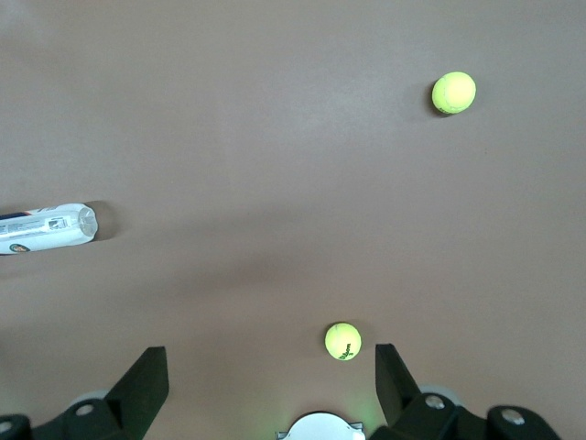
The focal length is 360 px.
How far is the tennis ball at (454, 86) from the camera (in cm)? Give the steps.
Actual size ≈ 6.4 cm
Edge pixels: (454, 71), (454, 113)
Size in the image = 113 - 71 = 42 px
Distance = focal length * actual size / size in the image = 360 * 6.4 / 42 = 54.9 cm
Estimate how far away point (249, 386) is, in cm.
73.7
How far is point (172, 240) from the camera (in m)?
0.676
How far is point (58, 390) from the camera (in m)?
0.745
